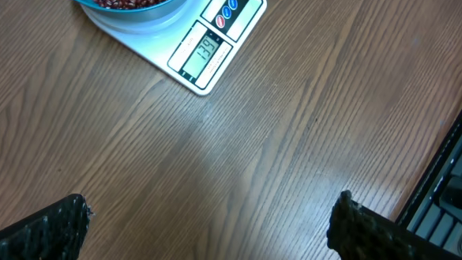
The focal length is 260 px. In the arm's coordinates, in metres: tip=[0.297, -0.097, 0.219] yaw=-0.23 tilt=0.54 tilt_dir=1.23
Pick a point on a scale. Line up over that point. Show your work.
Scale: pixel (189, 42)
Spot straight below the gripper: (199, 159)
Offset right in the image: about -0.016 m
Offset up in the image: about 0.142 m
Image right, in the arm's axes = (cos(yaw), sin(yaw)) = (cos(-0.23), sin(-0.23)) = (0.974, -0.228)
Image up, in the arm's axes = (-sin(yaw), cos(yaw)) = (0.228, 0.974)
Move = offset right * image right + offset up * image up = -0.016 * (0.974, -0.228) + 0.142 * (0.228, 0.974) = (0.017, 0.142) m
Goal = tip + move = (0.297, -0.097) + (0.017, 0.142) = (0.314, 0.045) m
Length of the move = sqrt(0.017^2 + 0.142^2) = 0.143 m
Lined up to begin with (within 0.02 m)? 0.143 >= 0.02, so no
